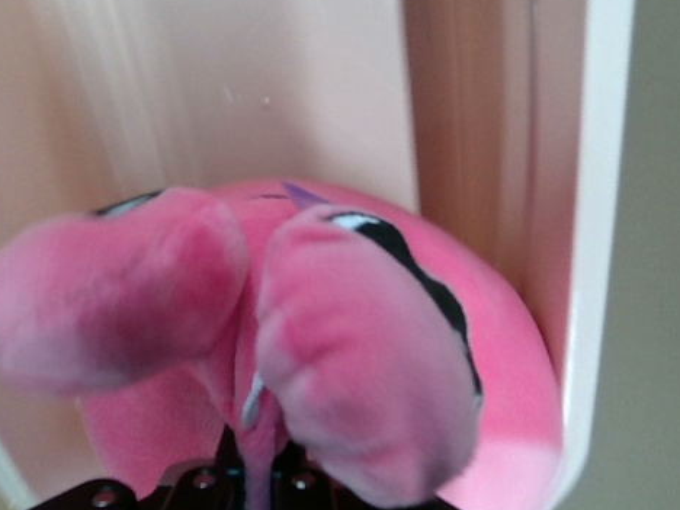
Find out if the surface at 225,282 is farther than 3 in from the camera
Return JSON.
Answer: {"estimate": true}
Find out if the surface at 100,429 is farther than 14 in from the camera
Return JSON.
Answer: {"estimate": false}
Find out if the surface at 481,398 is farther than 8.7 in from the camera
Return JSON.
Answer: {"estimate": false}
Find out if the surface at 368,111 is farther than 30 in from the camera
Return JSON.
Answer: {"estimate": false}
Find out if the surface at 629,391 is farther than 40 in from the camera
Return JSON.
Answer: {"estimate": false}
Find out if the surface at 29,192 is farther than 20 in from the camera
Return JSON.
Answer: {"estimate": false}
